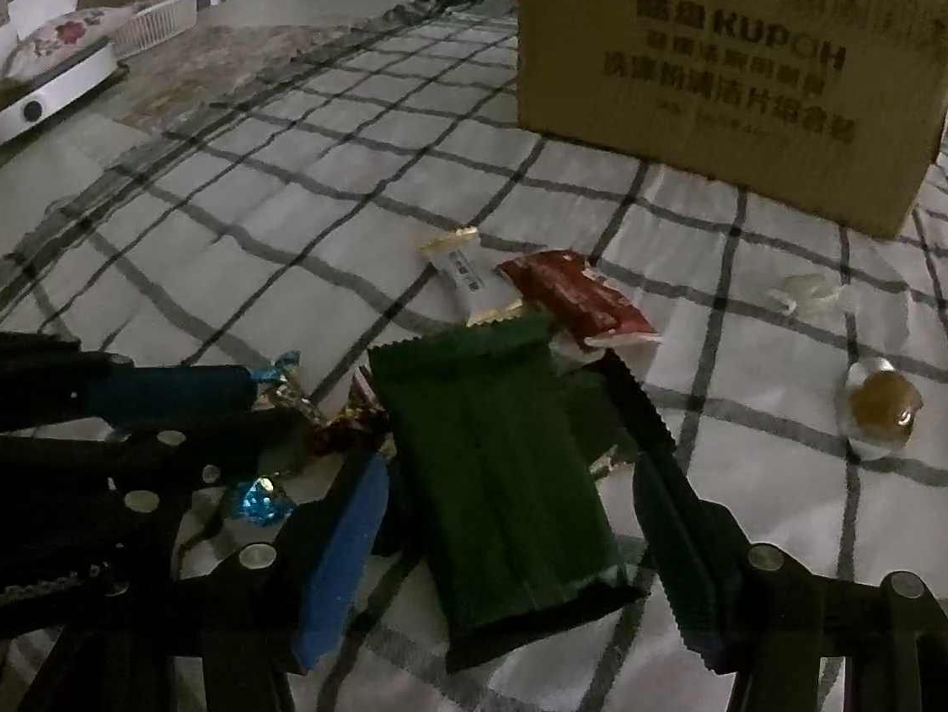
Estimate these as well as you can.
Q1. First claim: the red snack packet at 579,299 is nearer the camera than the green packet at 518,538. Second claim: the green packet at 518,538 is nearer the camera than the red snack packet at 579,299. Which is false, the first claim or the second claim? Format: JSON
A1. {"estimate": "the first claim"}

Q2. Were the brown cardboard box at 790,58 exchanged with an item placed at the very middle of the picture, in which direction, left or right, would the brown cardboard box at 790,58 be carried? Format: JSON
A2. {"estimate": "left"}

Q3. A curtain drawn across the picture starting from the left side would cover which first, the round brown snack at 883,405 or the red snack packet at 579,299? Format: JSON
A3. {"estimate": "the red snack packet"}

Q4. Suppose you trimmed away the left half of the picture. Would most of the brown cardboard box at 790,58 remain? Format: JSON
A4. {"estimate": "yes"}

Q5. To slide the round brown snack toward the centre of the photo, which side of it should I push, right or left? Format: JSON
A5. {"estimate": "right"}

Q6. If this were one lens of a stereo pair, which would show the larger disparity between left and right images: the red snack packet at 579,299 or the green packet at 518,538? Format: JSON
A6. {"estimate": "the green packet"}

